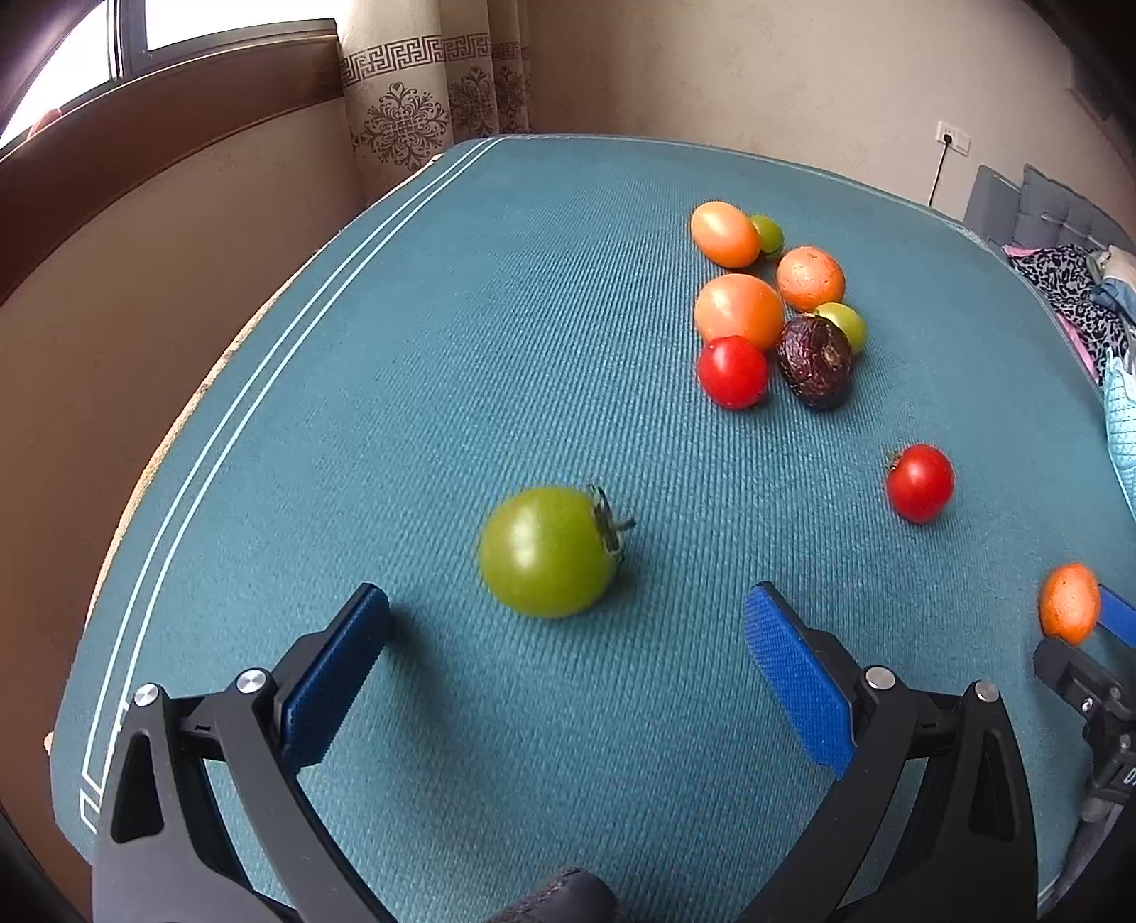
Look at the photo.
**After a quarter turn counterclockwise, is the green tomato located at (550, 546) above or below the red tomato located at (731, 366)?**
Below.

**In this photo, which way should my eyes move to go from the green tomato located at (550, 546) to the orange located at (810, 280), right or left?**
Right.

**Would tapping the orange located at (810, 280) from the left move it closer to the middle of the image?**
No.

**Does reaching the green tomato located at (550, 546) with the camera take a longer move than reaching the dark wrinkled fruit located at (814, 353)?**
No.

